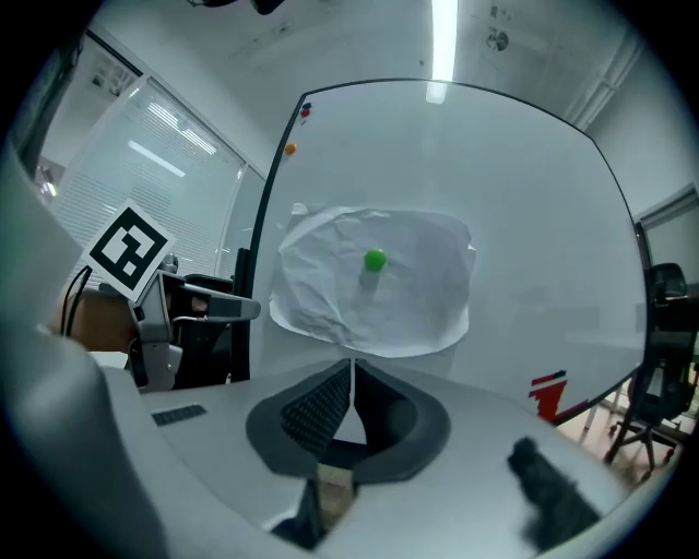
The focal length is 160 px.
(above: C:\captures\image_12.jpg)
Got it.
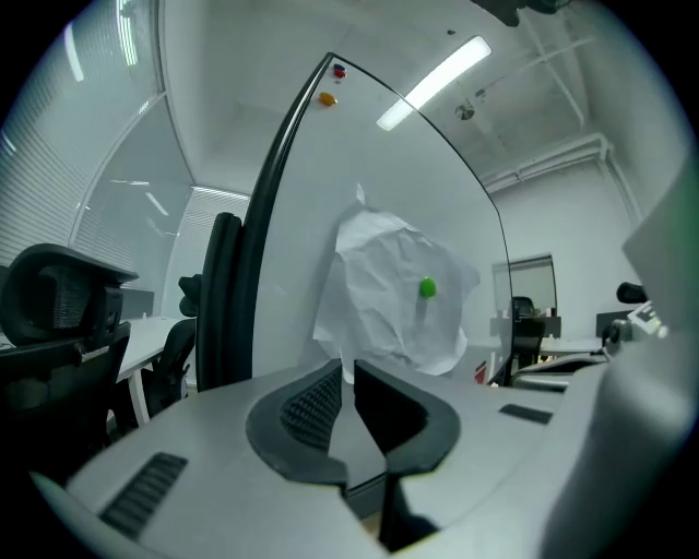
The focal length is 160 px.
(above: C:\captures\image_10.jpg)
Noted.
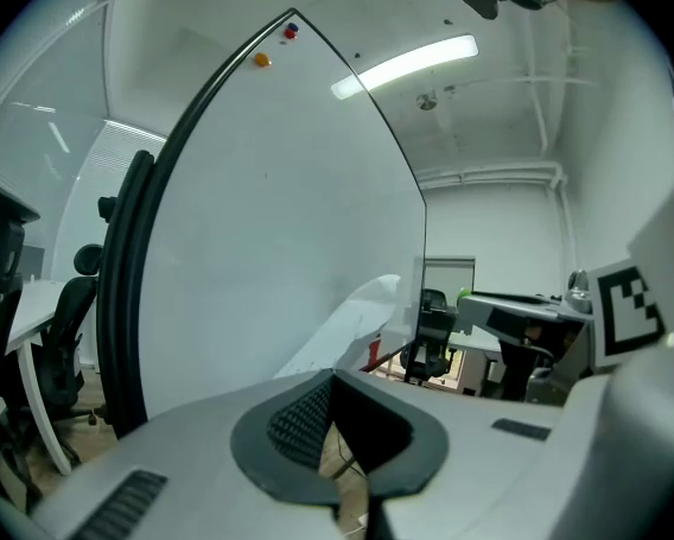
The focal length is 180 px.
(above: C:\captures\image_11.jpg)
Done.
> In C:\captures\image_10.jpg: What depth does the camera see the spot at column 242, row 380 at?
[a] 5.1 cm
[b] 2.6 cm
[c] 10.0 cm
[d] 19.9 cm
c
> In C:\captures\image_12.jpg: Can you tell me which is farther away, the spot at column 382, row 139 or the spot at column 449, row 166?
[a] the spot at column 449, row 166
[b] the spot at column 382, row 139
b
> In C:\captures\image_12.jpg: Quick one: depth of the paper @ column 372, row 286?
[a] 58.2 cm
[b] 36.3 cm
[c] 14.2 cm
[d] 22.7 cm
d
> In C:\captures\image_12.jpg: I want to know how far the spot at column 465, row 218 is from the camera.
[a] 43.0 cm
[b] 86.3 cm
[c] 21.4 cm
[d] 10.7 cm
c
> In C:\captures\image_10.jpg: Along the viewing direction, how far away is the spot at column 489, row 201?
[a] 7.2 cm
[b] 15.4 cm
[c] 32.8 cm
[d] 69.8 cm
d
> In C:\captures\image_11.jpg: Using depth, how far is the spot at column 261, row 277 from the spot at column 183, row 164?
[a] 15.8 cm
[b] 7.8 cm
a
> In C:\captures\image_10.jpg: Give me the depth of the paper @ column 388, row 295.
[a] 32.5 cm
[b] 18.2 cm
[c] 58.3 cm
b
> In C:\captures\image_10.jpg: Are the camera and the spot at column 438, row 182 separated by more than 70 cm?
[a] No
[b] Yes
a
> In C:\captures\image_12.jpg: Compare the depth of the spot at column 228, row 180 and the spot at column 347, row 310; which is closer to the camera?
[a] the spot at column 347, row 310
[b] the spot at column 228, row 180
a
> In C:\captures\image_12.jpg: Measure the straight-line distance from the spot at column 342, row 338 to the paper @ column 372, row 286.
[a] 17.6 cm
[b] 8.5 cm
b
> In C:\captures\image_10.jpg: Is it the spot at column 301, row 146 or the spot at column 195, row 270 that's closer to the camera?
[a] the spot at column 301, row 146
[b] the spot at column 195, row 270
a
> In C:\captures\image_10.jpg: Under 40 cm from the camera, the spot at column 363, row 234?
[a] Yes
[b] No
a
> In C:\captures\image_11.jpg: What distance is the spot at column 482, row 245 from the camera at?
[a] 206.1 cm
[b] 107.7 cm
a
